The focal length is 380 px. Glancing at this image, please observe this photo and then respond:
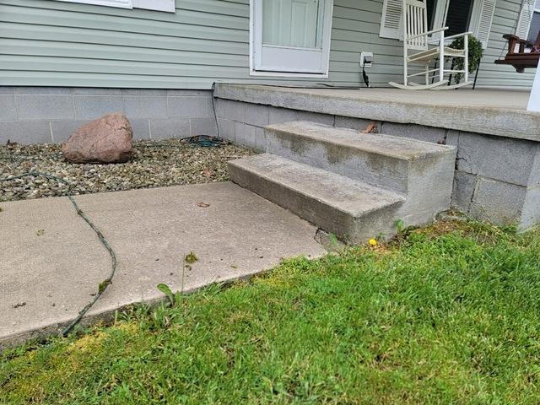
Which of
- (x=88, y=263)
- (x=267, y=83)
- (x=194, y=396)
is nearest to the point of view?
(x=194, y=396)

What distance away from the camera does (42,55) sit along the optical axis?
347 cm

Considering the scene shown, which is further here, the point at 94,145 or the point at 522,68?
the point at 522,68

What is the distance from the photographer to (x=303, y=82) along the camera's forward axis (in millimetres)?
5070

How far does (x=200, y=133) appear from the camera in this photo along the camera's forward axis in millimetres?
4504

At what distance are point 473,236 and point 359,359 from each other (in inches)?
46.9

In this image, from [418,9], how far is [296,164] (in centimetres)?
432

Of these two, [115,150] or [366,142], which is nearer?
[366,142]

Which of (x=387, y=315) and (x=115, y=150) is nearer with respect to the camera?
(x=387, y=315)

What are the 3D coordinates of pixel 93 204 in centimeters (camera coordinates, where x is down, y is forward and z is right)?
(1, 236, -111)

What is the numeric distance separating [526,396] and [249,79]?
424 centimetres

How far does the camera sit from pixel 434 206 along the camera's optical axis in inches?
85.8

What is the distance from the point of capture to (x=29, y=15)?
333cm

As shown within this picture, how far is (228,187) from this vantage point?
2795 millimetres

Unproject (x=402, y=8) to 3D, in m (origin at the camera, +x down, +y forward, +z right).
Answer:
(-2.89, 5.60, 1.96)

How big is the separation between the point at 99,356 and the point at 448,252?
61.2 inches

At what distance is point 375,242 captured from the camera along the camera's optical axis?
1.94 m

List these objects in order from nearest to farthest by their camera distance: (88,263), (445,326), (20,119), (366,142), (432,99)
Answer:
(445,326), (88,263), (366,142), (432,99), (20,119)

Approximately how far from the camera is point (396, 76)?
6062mm

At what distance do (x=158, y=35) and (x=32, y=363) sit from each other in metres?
3.59

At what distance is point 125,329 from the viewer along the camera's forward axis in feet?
4.20

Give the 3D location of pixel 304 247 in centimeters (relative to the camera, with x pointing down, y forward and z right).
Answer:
(22, 187, 17)

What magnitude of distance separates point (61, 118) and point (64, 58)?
0.56m
